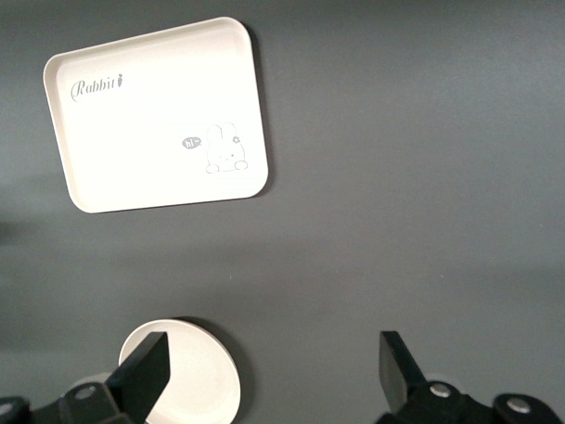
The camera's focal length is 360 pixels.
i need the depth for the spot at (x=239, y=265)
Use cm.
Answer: about 50.3 cm
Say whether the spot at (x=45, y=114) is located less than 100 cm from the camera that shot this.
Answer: yes
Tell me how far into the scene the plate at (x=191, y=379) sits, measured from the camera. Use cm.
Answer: about 55.1 cm
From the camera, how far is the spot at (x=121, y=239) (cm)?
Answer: about 53.9 cm
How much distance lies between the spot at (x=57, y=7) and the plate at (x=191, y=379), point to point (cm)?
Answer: about 56.4 cm
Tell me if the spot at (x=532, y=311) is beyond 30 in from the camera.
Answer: no
